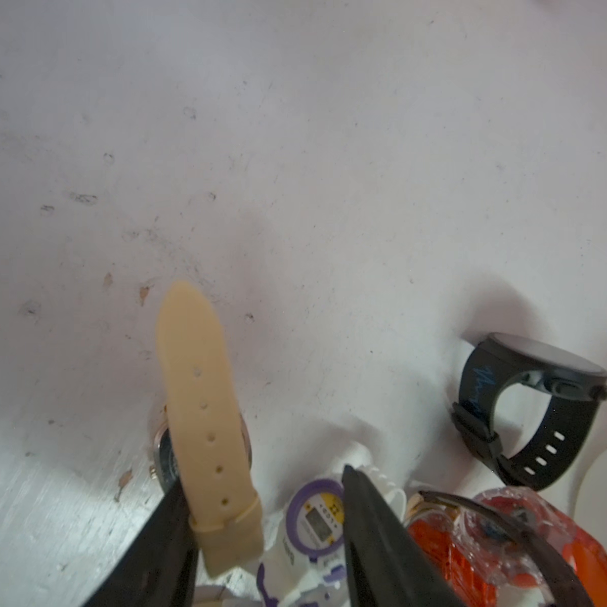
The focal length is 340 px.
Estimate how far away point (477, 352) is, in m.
0.154
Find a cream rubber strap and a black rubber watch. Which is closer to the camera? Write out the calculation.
Cream rubber strap: pixel (192, 348), depth ~ 7.0 cm
Black rubber watch: pixel (509, 359), depth ~ 14.3 cm
Compare the depths: 7.0 < 14.3
Closer: cream rubber strap
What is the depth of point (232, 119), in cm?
13.1
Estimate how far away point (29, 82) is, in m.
0.110
